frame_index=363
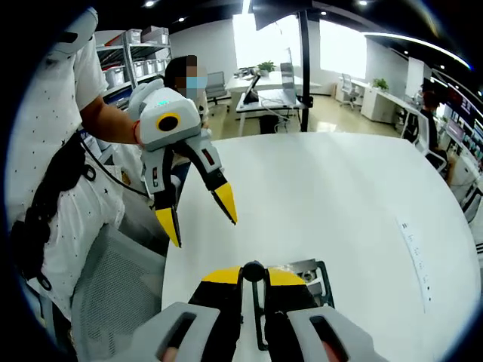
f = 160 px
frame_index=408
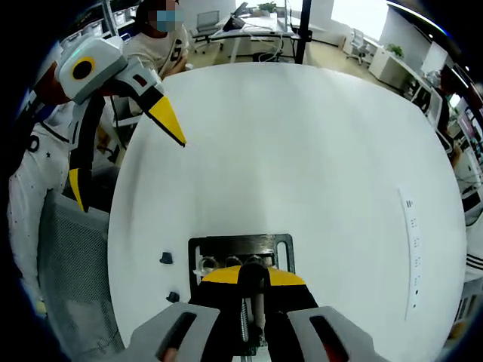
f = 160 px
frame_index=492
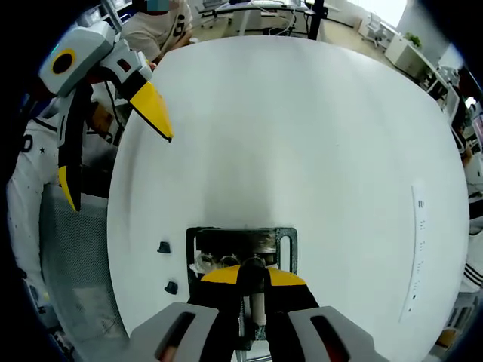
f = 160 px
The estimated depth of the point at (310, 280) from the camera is 6.9 inches.
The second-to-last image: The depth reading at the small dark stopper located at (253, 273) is 4.5 inches.
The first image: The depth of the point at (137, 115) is 5.4 inches.
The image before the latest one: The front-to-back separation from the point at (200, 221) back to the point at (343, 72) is 58.7 inches.
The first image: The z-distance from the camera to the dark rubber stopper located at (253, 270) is 4.5 inches.
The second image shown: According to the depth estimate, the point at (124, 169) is 9.9 inches from the camera.
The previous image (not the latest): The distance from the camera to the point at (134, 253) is 7.7 inches.
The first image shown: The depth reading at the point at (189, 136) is 7.4 inches.
